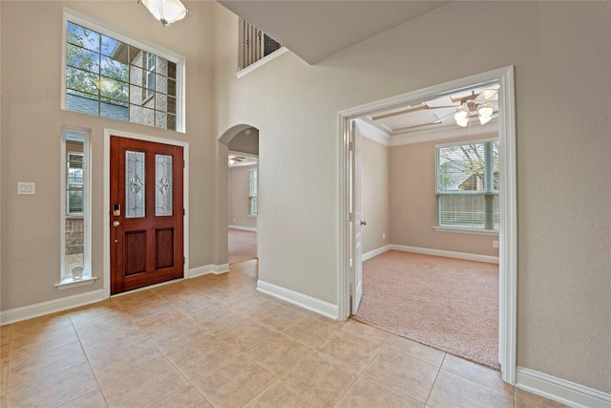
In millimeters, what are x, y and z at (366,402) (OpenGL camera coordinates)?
(365, -1197, -1471)

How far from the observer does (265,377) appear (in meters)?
1.67

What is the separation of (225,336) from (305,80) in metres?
2.71

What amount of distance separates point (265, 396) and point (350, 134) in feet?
7.53

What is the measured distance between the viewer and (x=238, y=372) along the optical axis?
173 centimetres

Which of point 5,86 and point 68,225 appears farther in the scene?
point 68,225

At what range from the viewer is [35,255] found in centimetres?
255

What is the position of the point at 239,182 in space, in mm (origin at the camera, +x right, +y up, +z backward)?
(-2693, 891, -9906)

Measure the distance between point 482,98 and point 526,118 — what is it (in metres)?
2.48

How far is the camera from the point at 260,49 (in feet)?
11.5

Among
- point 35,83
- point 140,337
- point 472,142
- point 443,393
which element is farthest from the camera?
point 472,142

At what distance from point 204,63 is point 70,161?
236 cm

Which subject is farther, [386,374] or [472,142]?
[472,142]

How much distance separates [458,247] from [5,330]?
6561 millimetres

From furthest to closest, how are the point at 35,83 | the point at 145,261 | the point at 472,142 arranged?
the point at 472,142, the point at 145,261, the point at 35,83

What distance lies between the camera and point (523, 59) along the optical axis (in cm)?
158

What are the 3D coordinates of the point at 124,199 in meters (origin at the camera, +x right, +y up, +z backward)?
(-2.32, 0.06, -3.13)

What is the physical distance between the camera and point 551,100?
150cm

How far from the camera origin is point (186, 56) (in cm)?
375

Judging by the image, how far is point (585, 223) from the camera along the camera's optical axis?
4.69 feet

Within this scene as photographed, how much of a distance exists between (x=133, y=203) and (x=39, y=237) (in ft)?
2.99

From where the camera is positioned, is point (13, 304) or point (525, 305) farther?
point (13, 304)

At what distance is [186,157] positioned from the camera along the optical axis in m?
3.72
